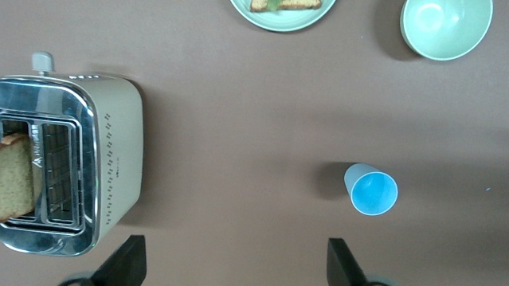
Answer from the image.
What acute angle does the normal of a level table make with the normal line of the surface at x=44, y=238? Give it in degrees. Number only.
2
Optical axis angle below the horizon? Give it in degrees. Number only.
76
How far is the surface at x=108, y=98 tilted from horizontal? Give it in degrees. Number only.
89
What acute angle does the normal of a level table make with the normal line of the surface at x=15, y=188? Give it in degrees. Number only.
77
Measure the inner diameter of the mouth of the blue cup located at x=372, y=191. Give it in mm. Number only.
67
